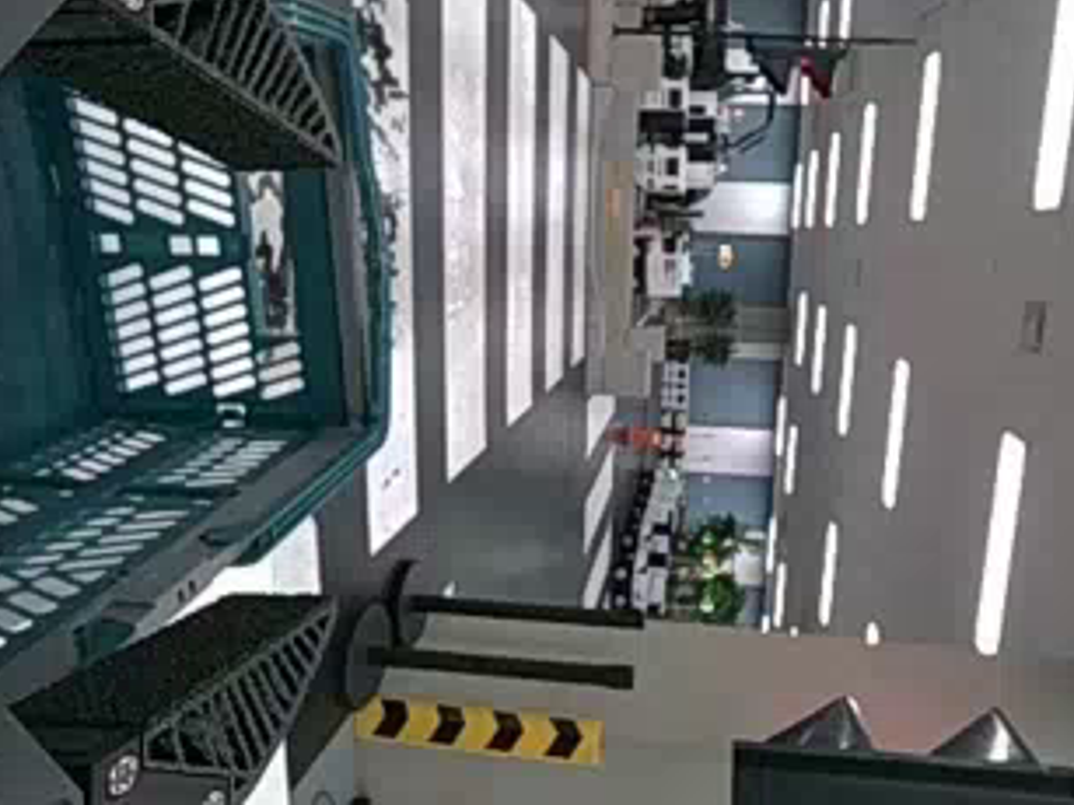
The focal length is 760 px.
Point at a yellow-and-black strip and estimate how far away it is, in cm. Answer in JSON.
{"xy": [530, 736], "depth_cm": 235.8}
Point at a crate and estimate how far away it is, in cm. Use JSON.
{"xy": [190, 376], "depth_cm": 39.3}
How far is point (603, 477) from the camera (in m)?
7.981
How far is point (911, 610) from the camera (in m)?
5.567
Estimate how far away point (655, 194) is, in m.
9.493
